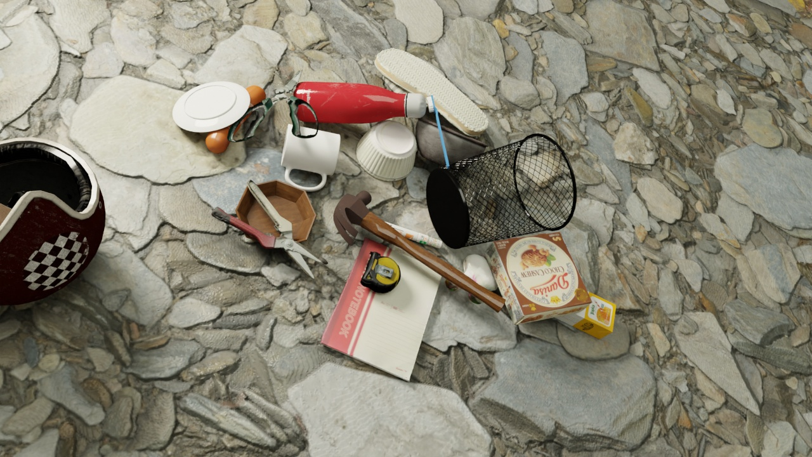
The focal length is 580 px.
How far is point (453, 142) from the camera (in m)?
1.07
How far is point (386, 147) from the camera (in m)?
1.06
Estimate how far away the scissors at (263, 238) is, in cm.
92.7
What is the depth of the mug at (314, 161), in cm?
102.1
